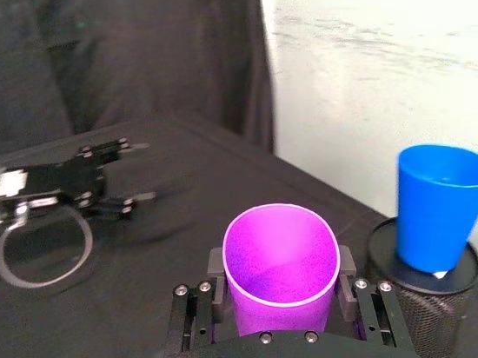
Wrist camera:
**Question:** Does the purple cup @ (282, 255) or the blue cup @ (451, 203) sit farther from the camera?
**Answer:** the blue cup

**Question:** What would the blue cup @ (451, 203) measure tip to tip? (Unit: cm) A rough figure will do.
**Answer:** about 9 cm

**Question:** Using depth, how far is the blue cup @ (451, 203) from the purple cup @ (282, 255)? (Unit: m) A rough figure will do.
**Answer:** about 0.12 m

